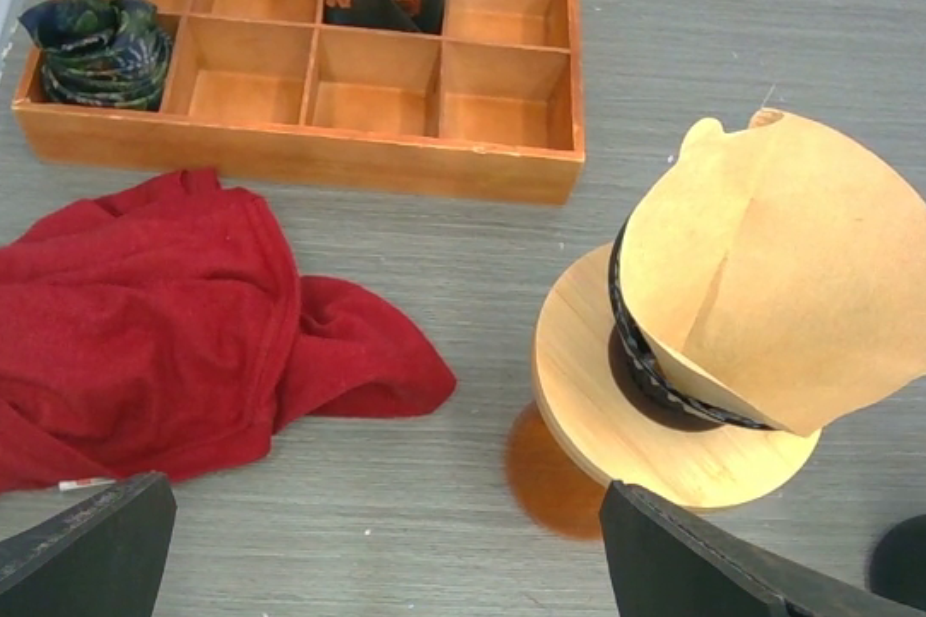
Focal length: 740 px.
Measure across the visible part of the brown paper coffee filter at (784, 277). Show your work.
Physical size: about 9.7 cm
Edges: (652, 186), (924, 373)
Apparent size = sqrt((924 - 652)^2 + (373 - 186)^2) = 330 px
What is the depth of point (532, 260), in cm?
47.3
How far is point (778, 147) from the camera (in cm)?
24.5
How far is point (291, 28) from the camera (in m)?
0.47
